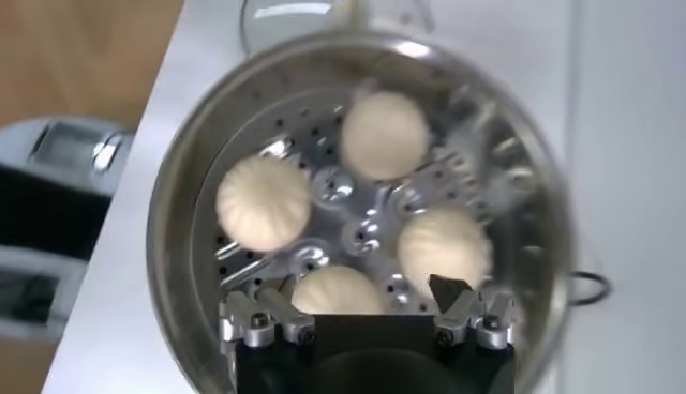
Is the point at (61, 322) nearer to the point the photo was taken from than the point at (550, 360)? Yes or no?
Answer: No.
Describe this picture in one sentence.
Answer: A black and silver gripper is held over a round metal steamer with pale, pleated buns in it, on a white surface.
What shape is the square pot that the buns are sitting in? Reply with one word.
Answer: Round
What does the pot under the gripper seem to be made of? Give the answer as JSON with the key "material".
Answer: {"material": "metal"}
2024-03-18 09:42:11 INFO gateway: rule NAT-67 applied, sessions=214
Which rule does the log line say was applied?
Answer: NAT-67
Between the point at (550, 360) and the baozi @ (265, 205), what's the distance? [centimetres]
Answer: About 22.4 centimeters.
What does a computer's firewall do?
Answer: It filters network traffic.
